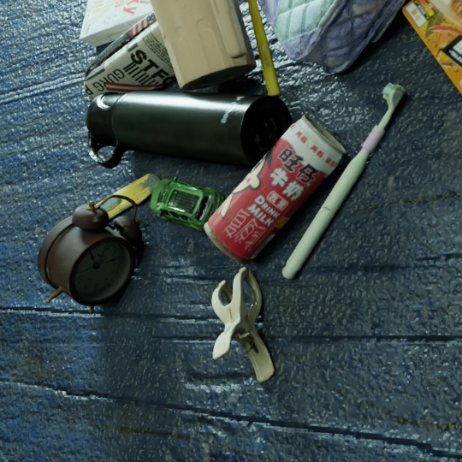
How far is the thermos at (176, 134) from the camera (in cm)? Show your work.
Opposite edges: (86, 127), (291, 125)
Actual size across the line of sight ≈ 20.2 cm
Size in pixels = √((291 - 86)² + (127 - 125)²) = 205 px
Focal length ≈ 790 px
Distance = focal length · actual size / size in pixels = 790 · 20.2 / 205 = 77.8 cm
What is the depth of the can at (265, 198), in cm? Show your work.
Opposite edges: (327, 131), (221, 250)
Actual size across the line of sight ≈ 14.0 cm
Size in pixels = √((327 - 221)² + (250 - 131)²) = 159 px
Distance = focal length · actual size / size in pixels = 790 · 14.0 / 159 = 69.6 cm
